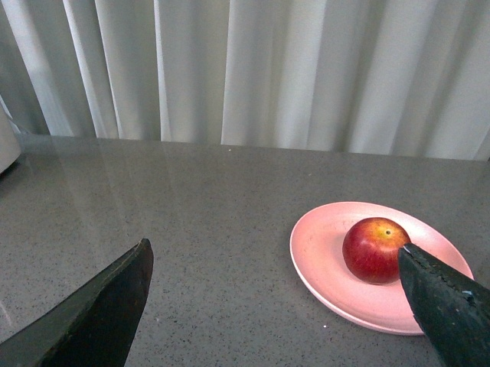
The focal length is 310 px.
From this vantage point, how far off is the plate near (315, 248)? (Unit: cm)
43.7 cm
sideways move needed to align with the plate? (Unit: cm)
9.4 cm right
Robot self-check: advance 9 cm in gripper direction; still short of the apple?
yes
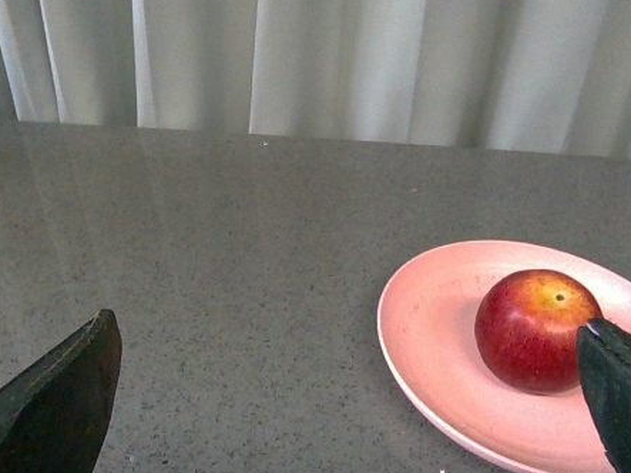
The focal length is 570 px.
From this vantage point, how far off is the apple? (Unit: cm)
35.4 cm
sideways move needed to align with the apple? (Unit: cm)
14.4 cm right
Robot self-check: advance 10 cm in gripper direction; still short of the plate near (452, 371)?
yes
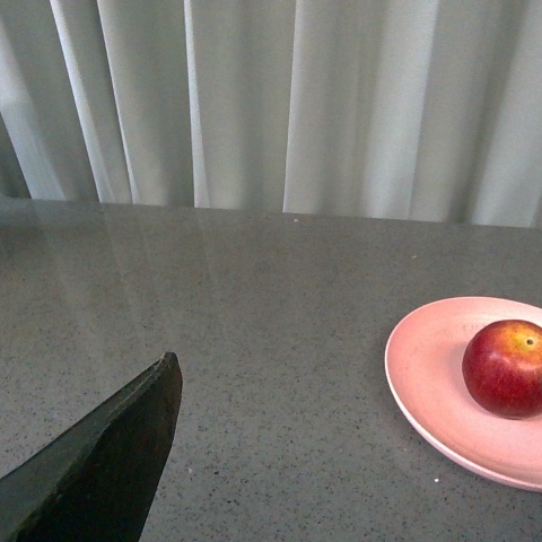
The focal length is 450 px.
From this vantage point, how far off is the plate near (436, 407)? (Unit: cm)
39.3 cm
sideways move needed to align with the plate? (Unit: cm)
9.6 cm right
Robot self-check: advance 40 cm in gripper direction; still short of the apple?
no
